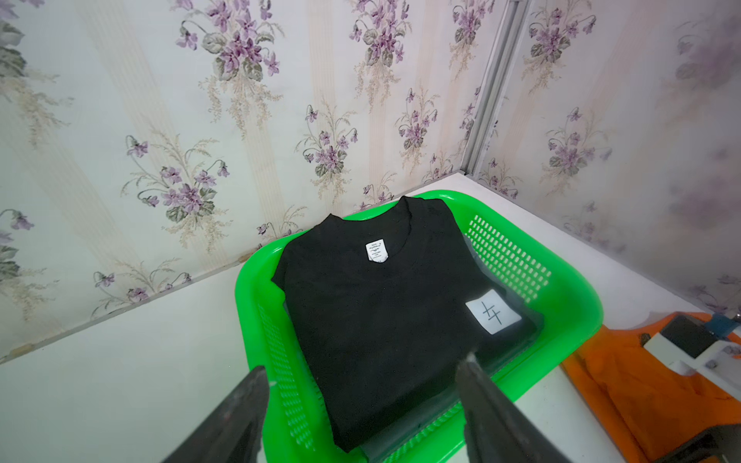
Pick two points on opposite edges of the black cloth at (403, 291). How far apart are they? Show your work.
Real size: about 26.5 cm
Edges: (304, 355), (468, 251)
Size in pixels = sqrt((468 - 304)^2 + (355 - 251)^2) = 194 px
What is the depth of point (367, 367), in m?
0.28
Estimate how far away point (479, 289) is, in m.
0.36
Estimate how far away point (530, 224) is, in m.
0.54
